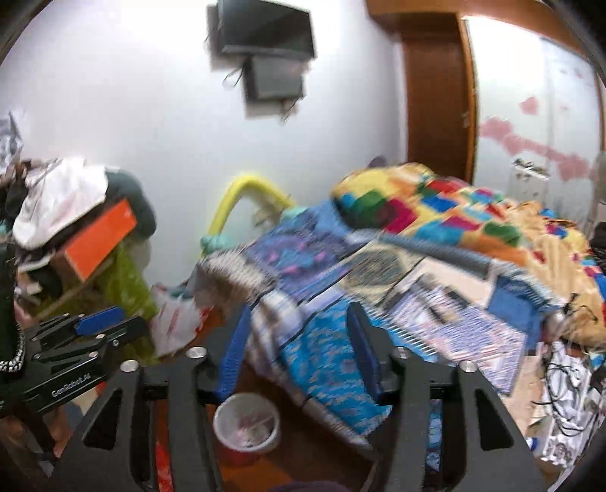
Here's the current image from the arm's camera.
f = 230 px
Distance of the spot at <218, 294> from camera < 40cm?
Nope
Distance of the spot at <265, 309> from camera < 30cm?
Nope
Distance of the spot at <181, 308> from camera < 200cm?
Yep
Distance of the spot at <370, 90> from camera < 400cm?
Yep
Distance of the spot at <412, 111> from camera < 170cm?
Nope
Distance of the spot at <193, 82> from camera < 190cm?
Yep
